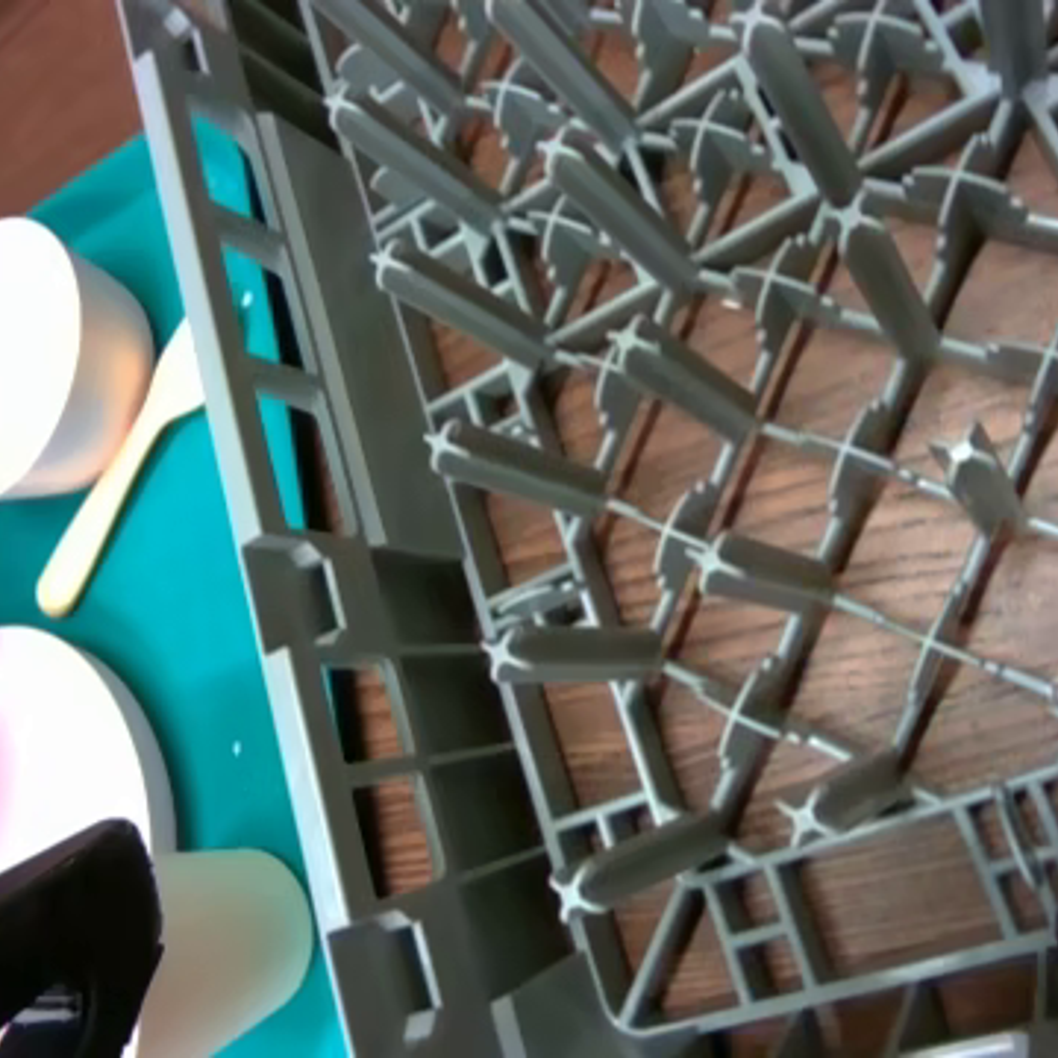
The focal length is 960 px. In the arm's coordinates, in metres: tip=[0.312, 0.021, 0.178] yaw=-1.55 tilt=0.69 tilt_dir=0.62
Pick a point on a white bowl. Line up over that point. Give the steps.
White bowl: at (30, 327)
Going straight down, the gripper lands at: (837, 761)
Offset right in the image ≈ -0.340 m
Offset up in the image ≈ 0.153 m
Image right, in the arm's axes = (cos(yaw), sin(yaw)) = (cos(-1.55), sin(-1.55)) = (0.021, -1.000)
Image up, in the arm's axes = (-sin(yaw), cos(yaw)) = (1.000, 0.021)
Move = offset right × image right + offset up × image up = -0.340 × (0.021, -1.000) + 0.153 × (1.000, 0.021) = (0.146, 0.343) m
Goal = tip + move = (0.312, 0.021) + (0.146, 0.343) = (0.458, 0.364) m
Distance to move = √(0.146² + 0.343²) = 0.373 m
Already lined up (within 0.02 m)? 0.373 ≥ 0.02, so no
